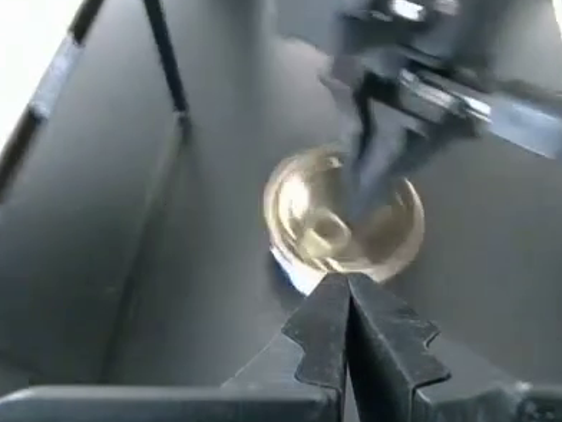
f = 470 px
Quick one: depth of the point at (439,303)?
280 millimeters, roughly.

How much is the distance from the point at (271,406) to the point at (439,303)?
I get 268 millimeters.

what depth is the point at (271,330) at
That's 272 millimeters.

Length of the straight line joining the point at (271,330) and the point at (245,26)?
I get 264 millimeters.

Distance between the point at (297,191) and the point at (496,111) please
Best guess: 122 millimeters.

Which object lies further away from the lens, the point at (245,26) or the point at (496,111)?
I'd go with the point at (245,26).

